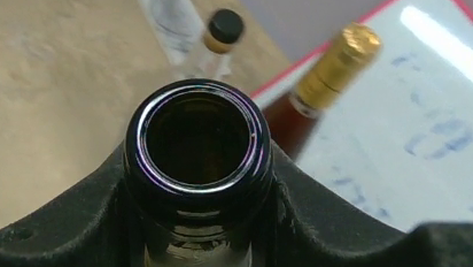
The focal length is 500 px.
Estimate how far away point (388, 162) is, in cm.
52.3
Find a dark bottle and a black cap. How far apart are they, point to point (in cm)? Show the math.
Dark bottle: pixel (294, 113), depth ≈ 35.9 cm
Black cap: pixel (226, 27), depth ≈ 38.0 cm
Gap across the image ≈ 8.0 cm
Depth gap = 38.0 − 35.9 = 2.1 cm
Total distance = √(gap across the image² + depth gap²) = √(8.0² + 2.1²) = 8.3 cm
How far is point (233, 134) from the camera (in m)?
0.117
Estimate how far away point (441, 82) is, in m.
0.519
